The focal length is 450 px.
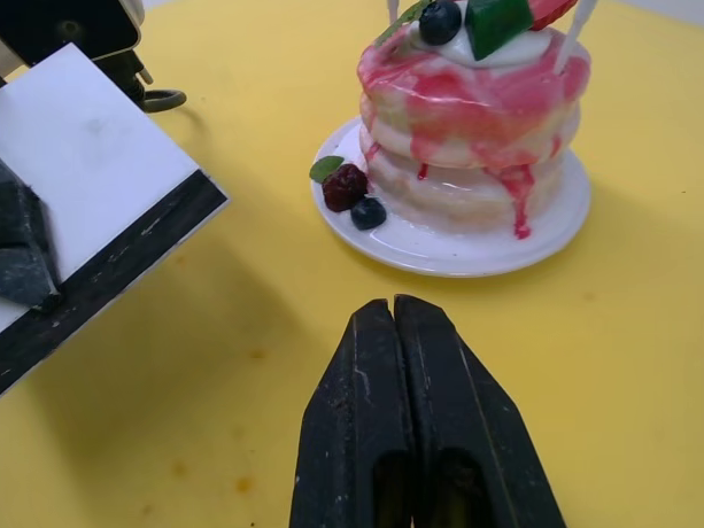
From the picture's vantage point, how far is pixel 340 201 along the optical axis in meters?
0.187

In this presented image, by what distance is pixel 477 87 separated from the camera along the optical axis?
143mm

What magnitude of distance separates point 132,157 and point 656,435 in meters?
0.163

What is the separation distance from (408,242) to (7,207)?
0.124 meters

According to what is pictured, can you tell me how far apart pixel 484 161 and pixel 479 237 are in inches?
1.31

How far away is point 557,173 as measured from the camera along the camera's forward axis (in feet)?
0.571

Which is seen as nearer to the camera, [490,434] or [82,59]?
[490,434]

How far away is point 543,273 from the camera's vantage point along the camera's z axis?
0.174 meters

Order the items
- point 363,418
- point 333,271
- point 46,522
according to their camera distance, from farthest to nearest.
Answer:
point 333,271
point 46,522
point 363,418

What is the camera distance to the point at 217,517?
0.406 feet

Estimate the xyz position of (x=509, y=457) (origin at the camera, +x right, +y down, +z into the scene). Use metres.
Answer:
(0.021, 0.026, 0.059)

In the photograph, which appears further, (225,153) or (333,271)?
(225,153)

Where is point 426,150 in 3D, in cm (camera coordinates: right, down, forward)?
(2.6, -3.9, 15.6)

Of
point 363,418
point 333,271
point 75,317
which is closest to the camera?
point 363,418

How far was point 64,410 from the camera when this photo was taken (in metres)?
0.145

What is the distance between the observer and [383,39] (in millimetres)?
166

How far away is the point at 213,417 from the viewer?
0.142 meters

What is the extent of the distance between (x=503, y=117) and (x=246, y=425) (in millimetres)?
125

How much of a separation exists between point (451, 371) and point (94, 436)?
0.407 feet

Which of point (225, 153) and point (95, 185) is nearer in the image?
point (95, 185)

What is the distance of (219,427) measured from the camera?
14.0 centimetres

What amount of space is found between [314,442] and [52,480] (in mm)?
115

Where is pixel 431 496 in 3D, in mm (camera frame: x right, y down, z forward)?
(11, 32, 62)
